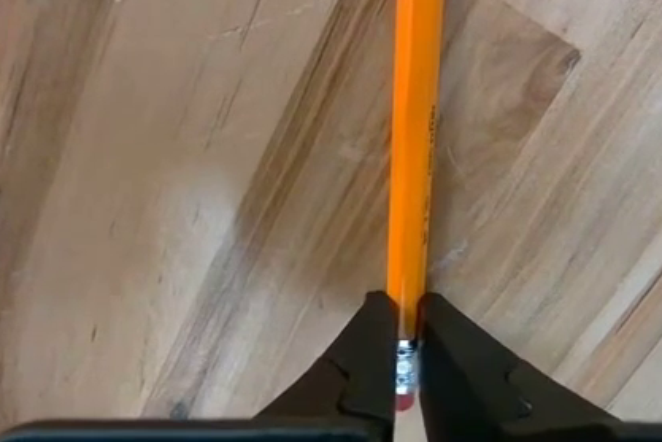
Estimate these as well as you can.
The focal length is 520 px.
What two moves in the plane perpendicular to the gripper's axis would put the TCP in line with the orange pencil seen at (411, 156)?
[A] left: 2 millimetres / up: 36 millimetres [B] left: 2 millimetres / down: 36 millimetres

A

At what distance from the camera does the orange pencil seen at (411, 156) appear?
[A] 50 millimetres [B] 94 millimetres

B

